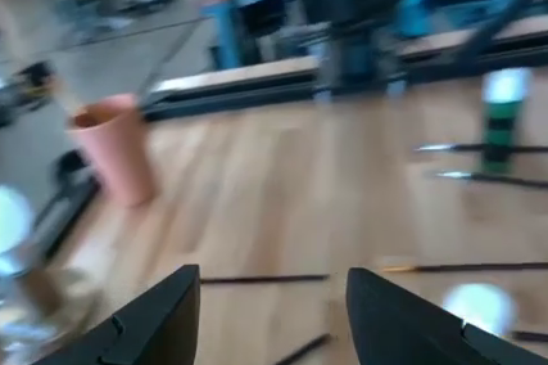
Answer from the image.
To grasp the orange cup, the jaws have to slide left.
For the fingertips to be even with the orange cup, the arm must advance 37.4cm.
